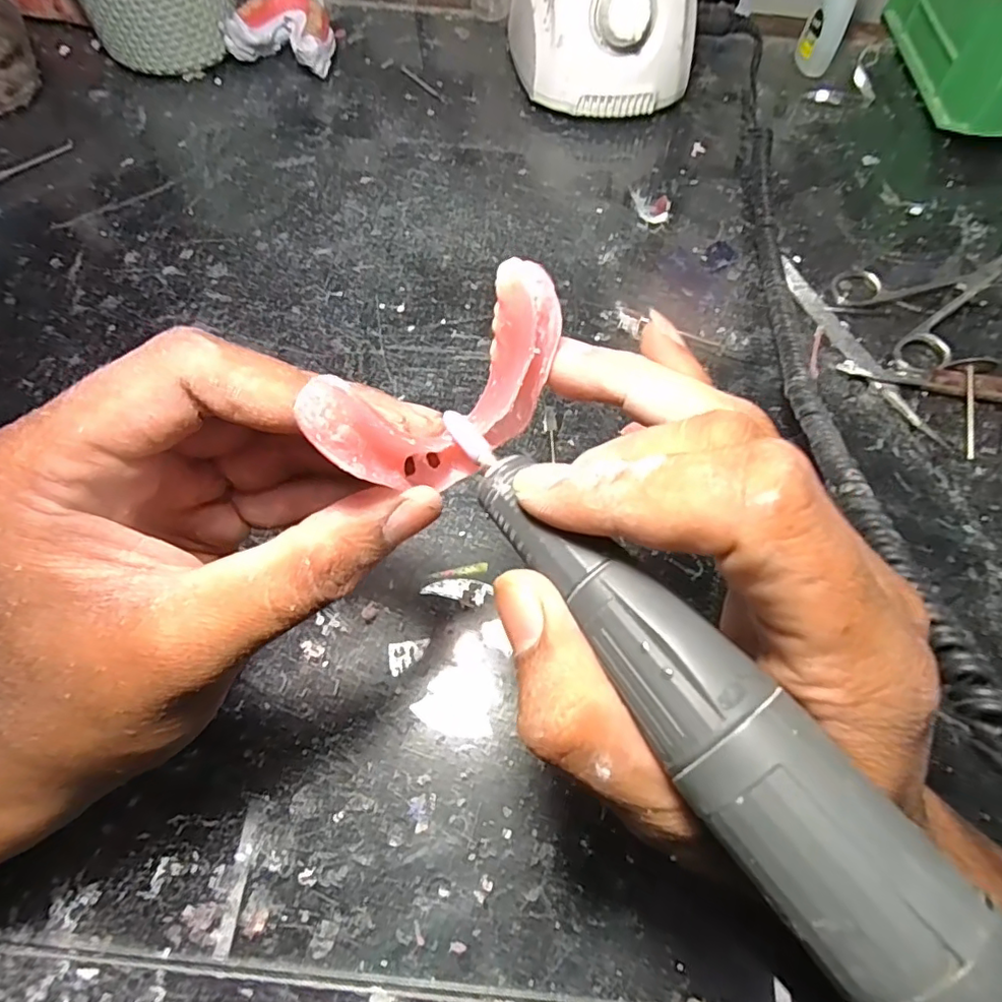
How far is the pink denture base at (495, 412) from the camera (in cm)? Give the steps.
Opposite edges: (305, 438), (554, 286)
Real size parallel to the image plane: about 7.1 cm
Size in the image = sqrt((554 - 305)^2 + (438 - 286)^2) = 292 px
Focal length: about 590 px
Depth = focal length * real size / size in the image = 590 * 7.1 / 292 = 14.3 cm
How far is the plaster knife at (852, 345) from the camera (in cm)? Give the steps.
Opposite edges: (781, 258), (949, 450)
Real size parallel to the image plane: about 13.0 cm
Size in the image = sqrt((949 - 781)^2 + (450 - 258)^2) = 255 px
Depth = focal length * real size / size in the image = 590 * 13.0 / 255 = 30.1 cm
